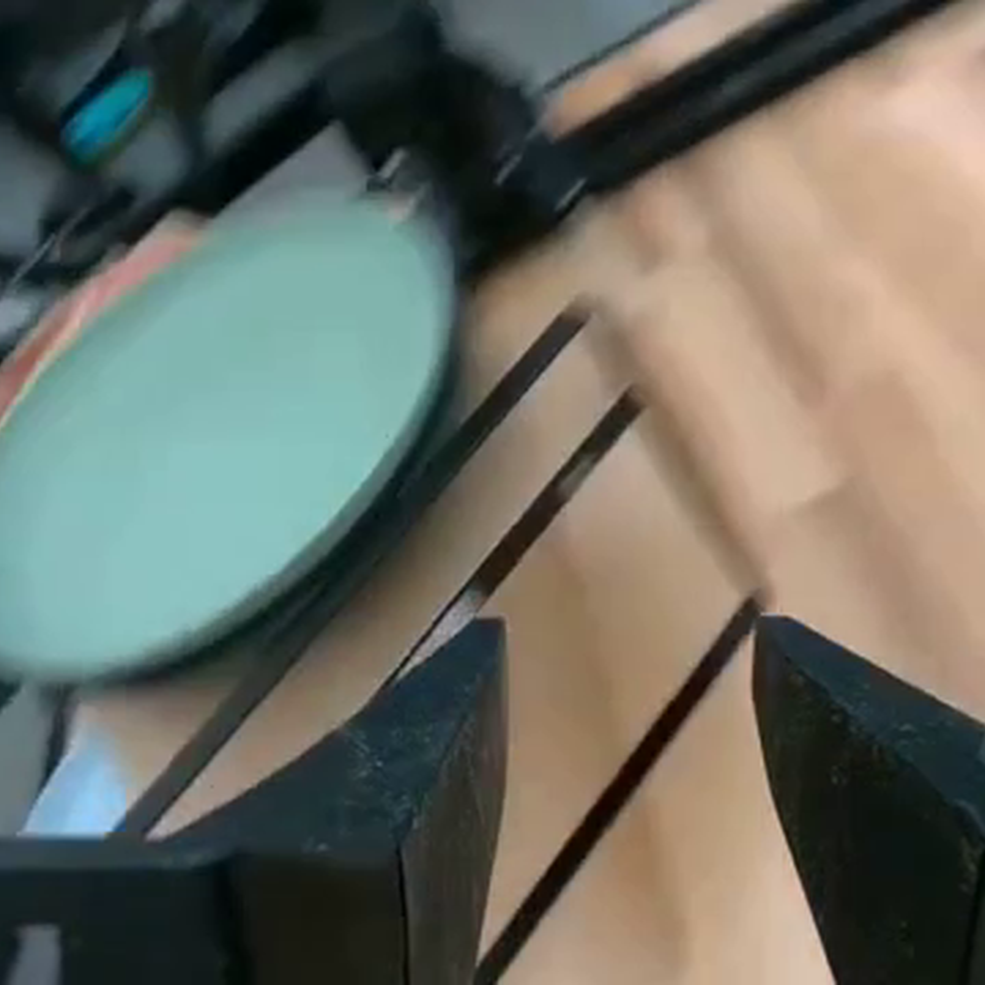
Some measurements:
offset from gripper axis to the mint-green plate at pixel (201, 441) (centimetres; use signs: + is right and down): [-13.8, 3.6]
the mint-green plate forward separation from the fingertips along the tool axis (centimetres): 20.5
